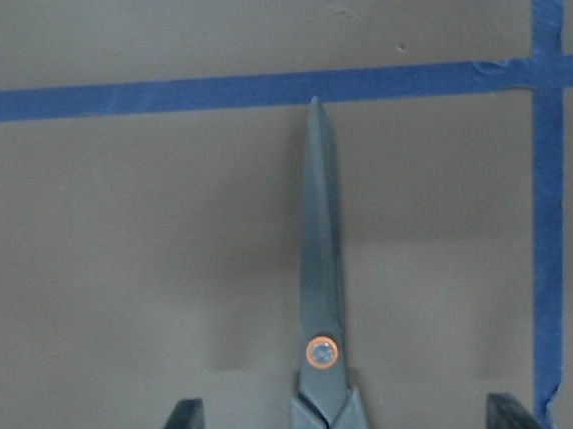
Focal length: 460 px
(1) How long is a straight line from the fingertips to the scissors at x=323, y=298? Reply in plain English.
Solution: Straight-line range from the fingertips to the scissors at x=323, y=298: 1.6 inches.
